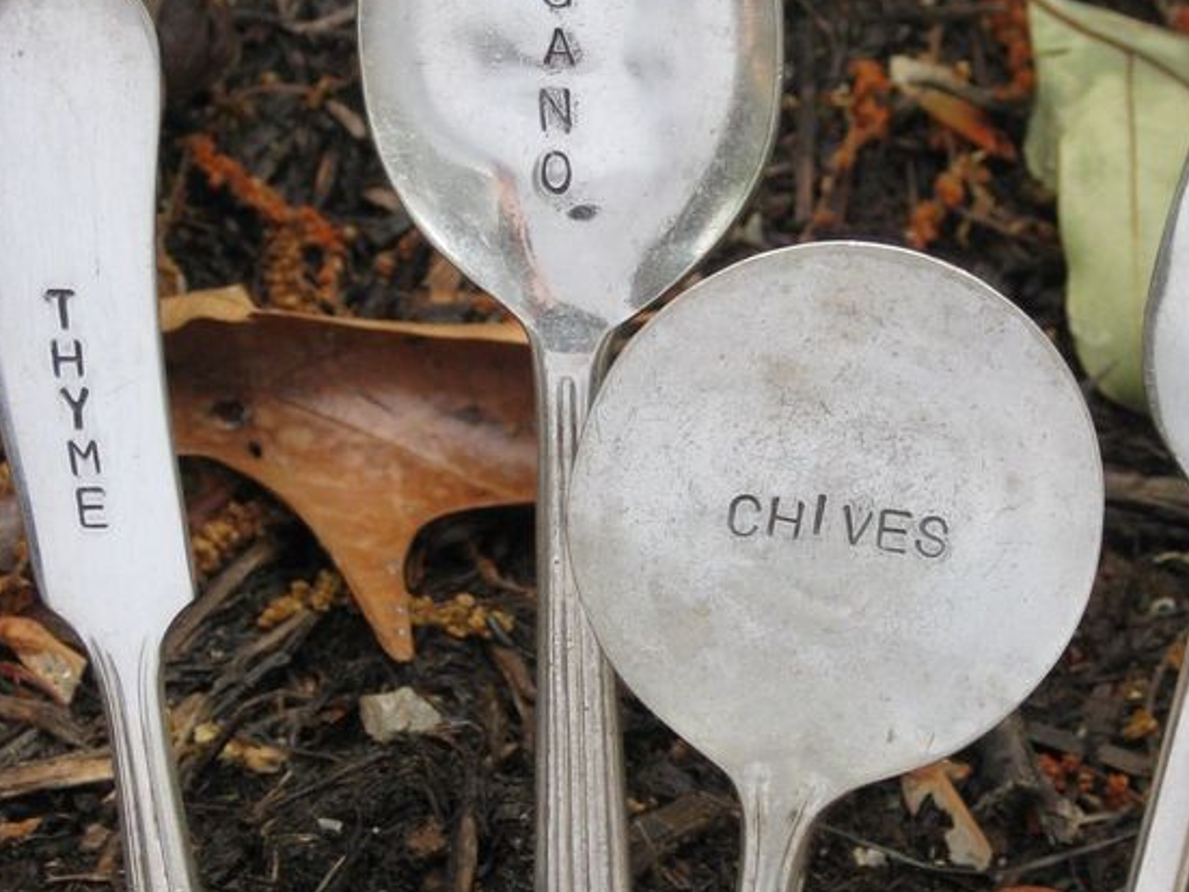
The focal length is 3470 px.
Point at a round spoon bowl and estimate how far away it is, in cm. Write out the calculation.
Location: (838, 512)
Endpoints: (713, 757), (957, 273)
Size in the image = √((957 - 713)² + (757 - 273)²) = 542 px
Real size ≈ 4.5 cm
Distance = focal length · real size / size in the image = 3470 · 4.5 / 542 = 28.8 cm
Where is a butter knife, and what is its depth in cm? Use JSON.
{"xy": [85, 409], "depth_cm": 29.5}
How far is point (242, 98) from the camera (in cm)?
37.1
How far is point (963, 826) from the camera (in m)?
0.33
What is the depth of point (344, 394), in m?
0.34
